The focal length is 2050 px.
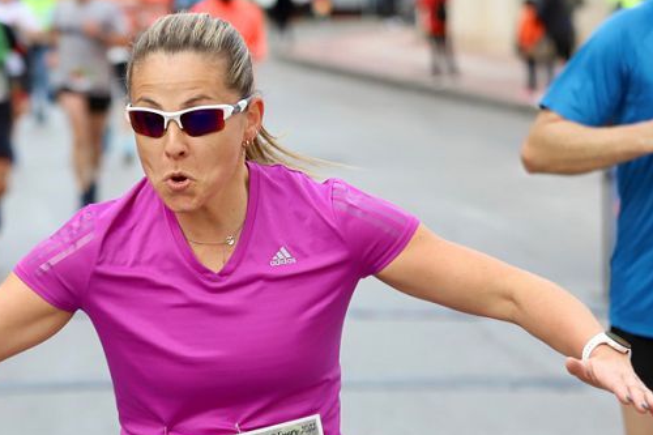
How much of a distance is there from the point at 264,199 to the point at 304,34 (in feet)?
171

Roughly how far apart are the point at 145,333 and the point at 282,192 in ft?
1.20

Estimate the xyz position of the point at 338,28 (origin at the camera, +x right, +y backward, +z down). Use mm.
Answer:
(358, -60232, -5553)

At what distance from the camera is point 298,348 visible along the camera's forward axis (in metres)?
3.52

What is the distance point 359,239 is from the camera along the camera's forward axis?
141 inches

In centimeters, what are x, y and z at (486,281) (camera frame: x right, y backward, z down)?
(28, -361, 11)

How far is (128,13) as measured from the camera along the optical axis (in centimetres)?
1850

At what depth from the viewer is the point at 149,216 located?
11.8ft

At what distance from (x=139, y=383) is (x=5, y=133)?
10.1 meters

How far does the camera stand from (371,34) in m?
55.2

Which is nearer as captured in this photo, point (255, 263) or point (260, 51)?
point (255, 263)

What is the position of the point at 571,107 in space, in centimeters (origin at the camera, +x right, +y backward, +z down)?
(61, -520, -28)

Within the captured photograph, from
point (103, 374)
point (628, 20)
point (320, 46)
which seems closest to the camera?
point (628, 20)

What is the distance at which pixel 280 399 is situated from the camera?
11.6 ft

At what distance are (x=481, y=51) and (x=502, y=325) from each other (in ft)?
109

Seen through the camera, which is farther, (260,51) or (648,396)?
(260,51)

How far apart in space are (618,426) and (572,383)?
862mm

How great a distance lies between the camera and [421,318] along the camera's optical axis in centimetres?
1164

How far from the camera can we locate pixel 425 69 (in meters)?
37.2

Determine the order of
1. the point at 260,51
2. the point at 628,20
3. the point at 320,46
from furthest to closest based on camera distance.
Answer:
the point at 320,46 → the point at 260,51 → the point at 628,20

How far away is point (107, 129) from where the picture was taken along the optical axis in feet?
68.7

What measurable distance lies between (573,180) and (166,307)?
1512 centimetres

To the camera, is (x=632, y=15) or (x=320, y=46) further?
(x=320, y=46)
